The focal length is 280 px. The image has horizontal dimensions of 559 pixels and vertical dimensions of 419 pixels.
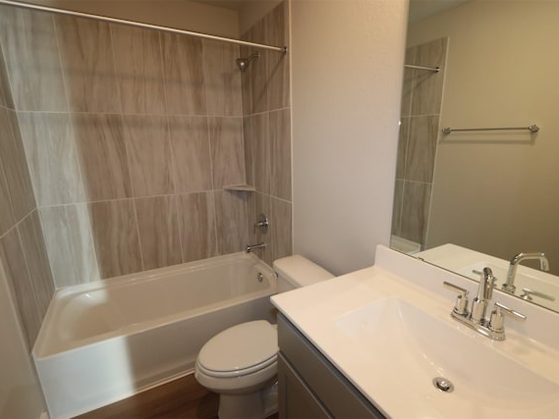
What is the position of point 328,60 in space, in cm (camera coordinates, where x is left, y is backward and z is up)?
(-23, -132, 70)

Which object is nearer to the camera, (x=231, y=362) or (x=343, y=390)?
(x=343, y=390)

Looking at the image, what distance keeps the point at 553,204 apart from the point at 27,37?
2544 mm

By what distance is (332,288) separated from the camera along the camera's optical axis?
101 centimetres

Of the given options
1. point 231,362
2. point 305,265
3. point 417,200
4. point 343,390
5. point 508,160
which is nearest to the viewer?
point 343,390

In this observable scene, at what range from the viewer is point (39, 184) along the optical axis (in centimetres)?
181

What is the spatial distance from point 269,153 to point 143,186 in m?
0.96

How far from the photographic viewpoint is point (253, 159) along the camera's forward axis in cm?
222

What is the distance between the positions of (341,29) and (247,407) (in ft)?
5.98

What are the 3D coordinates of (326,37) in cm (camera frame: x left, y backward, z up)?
(-22, -131, 80)

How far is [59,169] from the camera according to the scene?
6.03 ft

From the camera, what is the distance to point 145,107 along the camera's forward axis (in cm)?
199

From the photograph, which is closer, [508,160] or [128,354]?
[508,160]

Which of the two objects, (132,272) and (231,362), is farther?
(132,272)

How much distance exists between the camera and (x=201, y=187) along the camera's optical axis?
7.50 feet

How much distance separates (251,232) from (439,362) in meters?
1.83

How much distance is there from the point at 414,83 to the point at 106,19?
4.21 feet

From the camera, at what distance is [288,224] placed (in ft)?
6.06

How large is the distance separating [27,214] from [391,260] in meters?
1.96

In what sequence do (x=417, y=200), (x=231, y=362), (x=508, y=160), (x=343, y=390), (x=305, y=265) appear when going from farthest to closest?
1. (x=305, y=265)
2. (x=231, y=362)
3. (x=417, y=200)
4. (x=508, y=160)
5. (x=343, y=390)

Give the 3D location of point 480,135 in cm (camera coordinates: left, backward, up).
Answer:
(-61, -84, 22)

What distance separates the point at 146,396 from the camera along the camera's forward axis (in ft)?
5.32

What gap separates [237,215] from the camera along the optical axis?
248 centimetres
